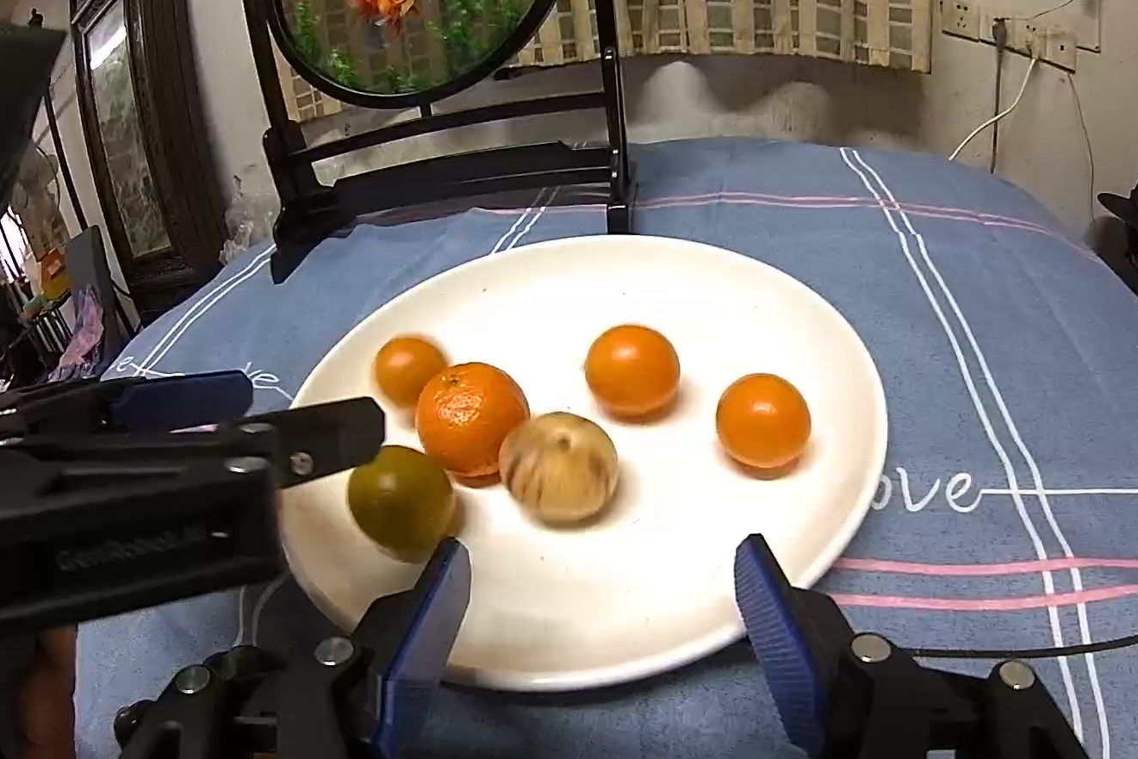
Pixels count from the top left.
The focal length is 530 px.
If a push sent the green fruit at (399, 495) sliding toward the smooth orange fruit at (634, 363), which direction would it head from the camera's viewpoint, left or right?
Right.
Suppose the green fruit at (399, 495) got nudged directly toward the smooth orange fruit at (634, 363). Would it move to the left or right in the image?
Right.
